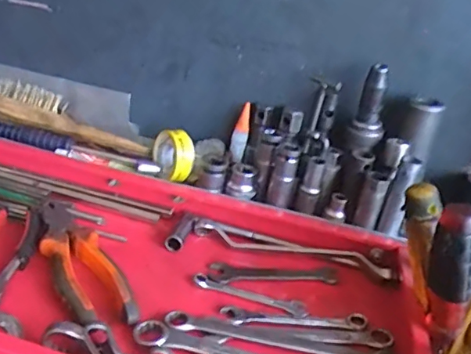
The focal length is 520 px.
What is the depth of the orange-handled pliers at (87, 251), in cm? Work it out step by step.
Opposite edges: (48, 200), (129, 324)
True span parallel to the image plane ≈ 12.9 cm
Span in the image = √((129 − 48)² + (324 − 200)²) = 148 px
Depth = focal length × true span ÷ span in the image = 520 × 12.9 ÷ 148 = 45.3 cm
